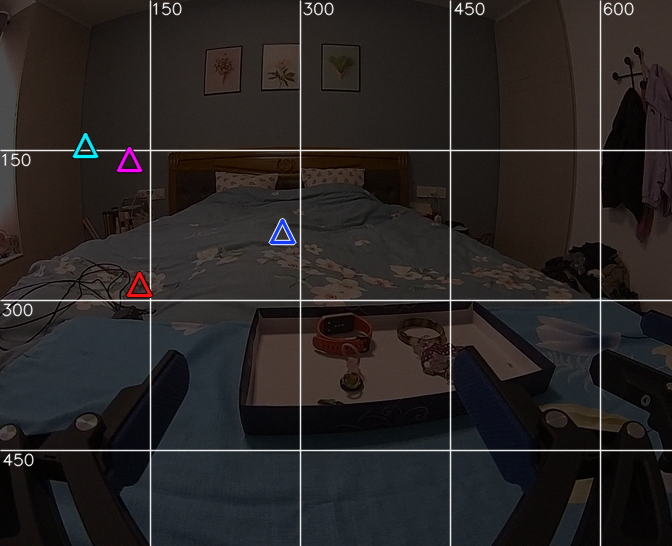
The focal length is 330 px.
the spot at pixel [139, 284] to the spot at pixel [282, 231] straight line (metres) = 0.604
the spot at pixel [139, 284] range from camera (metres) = 0.815
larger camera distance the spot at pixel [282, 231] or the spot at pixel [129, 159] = spot at pixel [129, 159]
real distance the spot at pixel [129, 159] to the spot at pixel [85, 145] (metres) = 0.522
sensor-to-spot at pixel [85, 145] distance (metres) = 2.067
